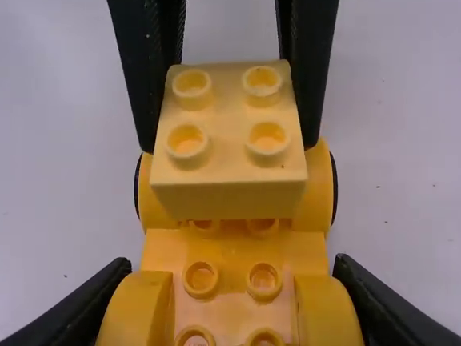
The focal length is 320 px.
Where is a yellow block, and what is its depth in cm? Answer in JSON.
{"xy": [230, 159], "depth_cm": 6.6}
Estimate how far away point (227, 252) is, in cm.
8.6
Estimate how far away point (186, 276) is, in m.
0.081
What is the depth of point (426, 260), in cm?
10.4
